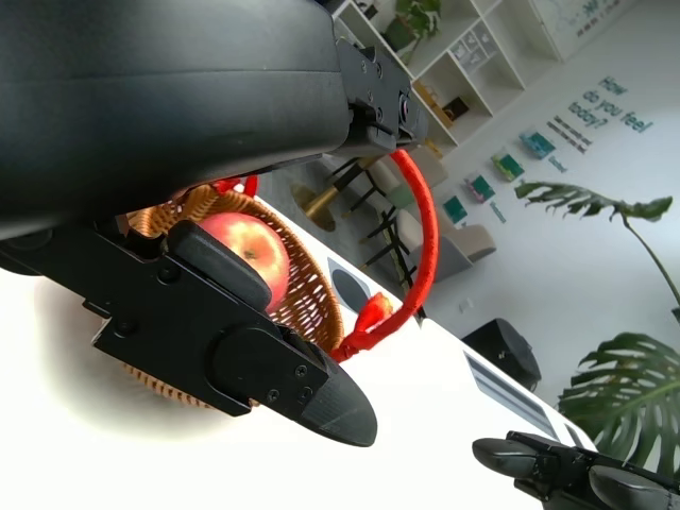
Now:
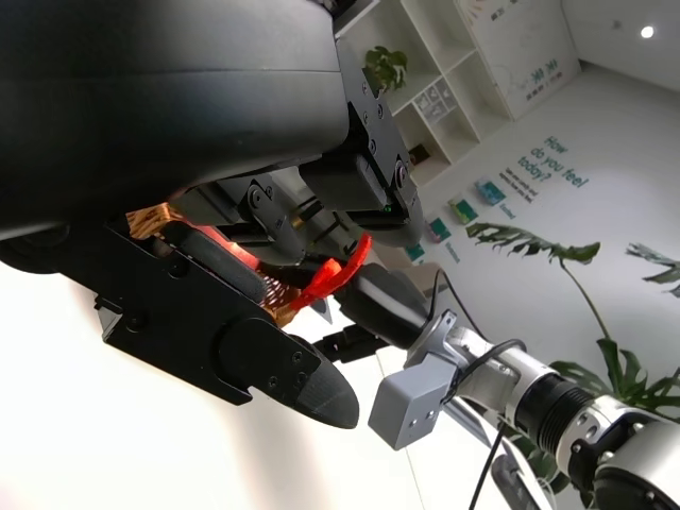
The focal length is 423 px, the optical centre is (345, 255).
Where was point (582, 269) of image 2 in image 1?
[650, 227]
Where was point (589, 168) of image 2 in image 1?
[652, 110]
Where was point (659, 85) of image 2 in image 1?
out of view
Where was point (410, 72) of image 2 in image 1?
[445, 18]
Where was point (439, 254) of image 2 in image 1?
[483, 215]
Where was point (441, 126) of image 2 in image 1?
[480, 75]
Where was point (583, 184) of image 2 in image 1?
[646, 128]
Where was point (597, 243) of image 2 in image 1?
[669, 198]
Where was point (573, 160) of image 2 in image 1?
[633, 103]
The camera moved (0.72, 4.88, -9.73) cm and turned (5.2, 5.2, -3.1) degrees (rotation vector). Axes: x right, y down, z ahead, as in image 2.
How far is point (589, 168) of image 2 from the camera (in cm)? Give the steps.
In image 1: (652, 110)
Lens distortion: small
Corrected for the turn = (652, 110) rotated by (-5.2, -5.2, 3.1) degrees = (596, 173)
Disparity in x = 596 - 589 = 7 px, too small to triangulate
Depth by eye ≈ 304.6 cm
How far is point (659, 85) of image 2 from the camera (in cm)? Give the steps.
In image 1: out of view, so can't triangulate
Depth by eye ≈ 298.5 cm
